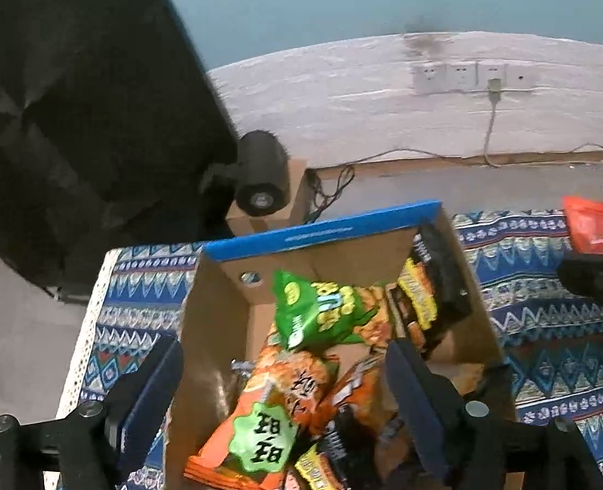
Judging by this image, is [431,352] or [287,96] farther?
[287,96]

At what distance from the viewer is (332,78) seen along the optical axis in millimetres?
750

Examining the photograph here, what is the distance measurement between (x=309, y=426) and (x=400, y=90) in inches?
30.54

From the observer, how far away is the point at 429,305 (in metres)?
0.254

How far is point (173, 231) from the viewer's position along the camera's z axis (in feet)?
2.120

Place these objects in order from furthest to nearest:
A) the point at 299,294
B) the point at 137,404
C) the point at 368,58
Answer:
the point at 368,58 → the point at 299,294 → the point at 137,404

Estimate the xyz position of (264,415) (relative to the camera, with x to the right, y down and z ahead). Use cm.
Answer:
(-2.6, 12.9, 23.0)

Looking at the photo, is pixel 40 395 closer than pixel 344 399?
No

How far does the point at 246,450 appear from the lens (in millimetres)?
211

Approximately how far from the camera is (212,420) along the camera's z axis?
0.248m

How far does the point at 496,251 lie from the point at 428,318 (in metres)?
0.138

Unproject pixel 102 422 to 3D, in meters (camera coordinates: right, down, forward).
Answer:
(-0.048, 0.043, 0.063)

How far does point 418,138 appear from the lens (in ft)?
2.839

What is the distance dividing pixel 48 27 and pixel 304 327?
0.535 m

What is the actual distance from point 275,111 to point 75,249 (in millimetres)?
598

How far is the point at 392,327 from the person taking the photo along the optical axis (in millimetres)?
291

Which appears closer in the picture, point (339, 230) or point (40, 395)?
point (339, 230)

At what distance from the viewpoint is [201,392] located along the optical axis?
24.7cm

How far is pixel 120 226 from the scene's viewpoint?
505mm

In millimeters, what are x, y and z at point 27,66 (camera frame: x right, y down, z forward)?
(-366, -248, 289)

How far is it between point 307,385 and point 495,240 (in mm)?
252

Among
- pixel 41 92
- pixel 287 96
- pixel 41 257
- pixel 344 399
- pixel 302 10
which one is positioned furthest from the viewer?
pixel 287 96

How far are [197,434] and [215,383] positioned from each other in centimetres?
5.5
